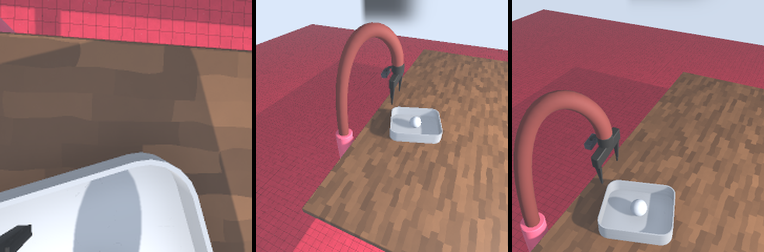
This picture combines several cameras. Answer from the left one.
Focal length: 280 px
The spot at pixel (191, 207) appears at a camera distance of 24.7cm.
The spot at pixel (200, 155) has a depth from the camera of 29.1cm.
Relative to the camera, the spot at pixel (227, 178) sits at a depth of 29.4cm.
